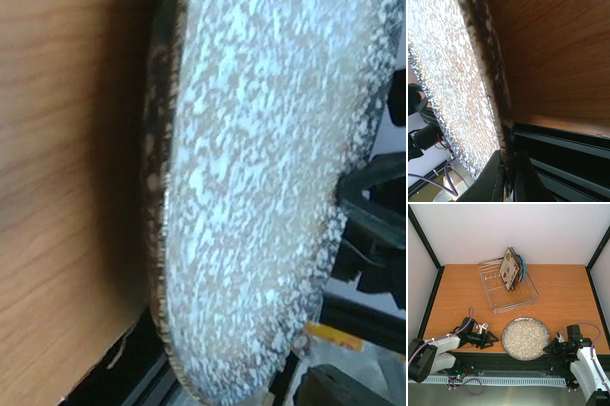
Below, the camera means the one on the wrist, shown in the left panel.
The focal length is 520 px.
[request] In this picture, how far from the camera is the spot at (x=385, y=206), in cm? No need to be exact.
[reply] Roughly 36 cm from the viewpoint.
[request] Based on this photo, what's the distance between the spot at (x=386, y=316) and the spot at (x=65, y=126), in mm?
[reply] roughly 727 mm
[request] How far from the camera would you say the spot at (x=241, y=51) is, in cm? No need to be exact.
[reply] The spot at (x=241, y=51) sits about 19 cm away.
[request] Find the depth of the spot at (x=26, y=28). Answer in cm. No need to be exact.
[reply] Maybe 9 cm.
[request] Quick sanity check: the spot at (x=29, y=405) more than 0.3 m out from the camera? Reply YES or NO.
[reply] NO
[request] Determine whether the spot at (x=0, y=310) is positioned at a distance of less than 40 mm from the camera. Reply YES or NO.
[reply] NO
